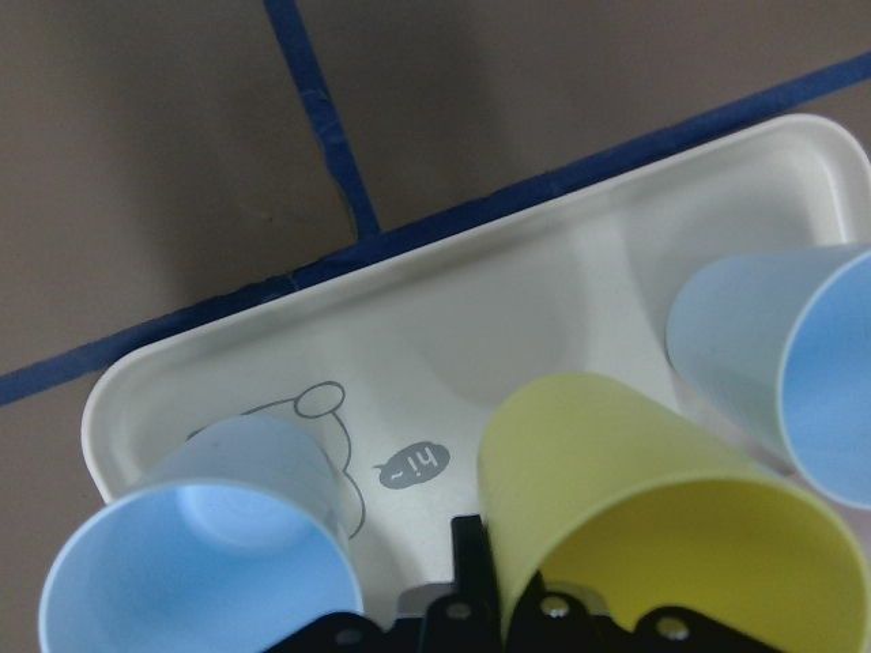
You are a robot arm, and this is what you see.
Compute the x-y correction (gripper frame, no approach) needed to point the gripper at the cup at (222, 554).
Left 3.6 inches, then down 1.2 inches.
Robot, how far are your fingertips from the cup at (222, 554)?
4.5 inches.
